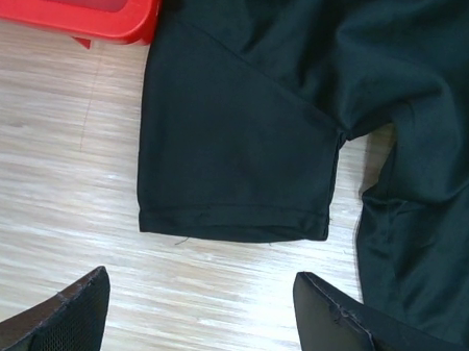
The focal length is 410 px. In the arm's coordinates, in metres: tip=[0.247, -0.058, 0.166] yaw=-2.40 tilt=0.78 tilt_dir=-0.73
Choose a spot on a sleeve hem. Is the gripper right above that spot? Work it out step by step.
Sleeve hem: pixel (233, 225)
Spot straight below the gripper: (225, 234)
Error right in the image ≈ 0.006 m
Error up in the image ≈ 0.007 m
Image right, in the arm's axes = (cos(yaw), sin(yaw)) = (cos(-2.40), sin(-2.40)) = (-0.737, -0.675)
Image up, in the arm's axes = (-sin(yaw), cos(yaw)) = (0.675, -0.737)
Move = error right × image right + error up × image up = 0.006 × (-0.737, -0.675) + 0.007 × (0.675, -0.737) = (0.000, -0.009) m
Goal = tip + move = (0.247, -0.058) + (0.000, -0.009) = (0.247, -0.067) m
Distance to move = √(0.000² + (-0.009)²) = 0.009 m
Lined up (within 0.02 m)? 0.009 < 0.02, so yes
